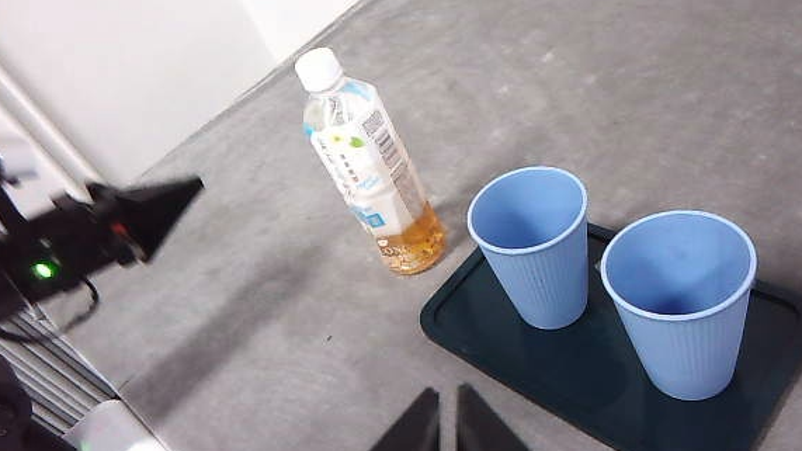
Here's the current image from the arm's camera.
(1) Looking at the bottle at <347, 127>, how wide is it? Roughly is fine. Spell it out.
Solution: six centimetres
(2) Give me a length estimate for the bottle at <347, 127>. Roughly is fine. Spell it out.
Solution: twenty-one centimetres
(3) Does the white cap at <319, 70> stretch wider than 6 centimetres? (yes/no)
Solution: no
(4) Using depth, how far is the bottle at <347, 127> from the white cap at <319, 70>? Roughly is fine. Spell it out.
Solution: four centimetres
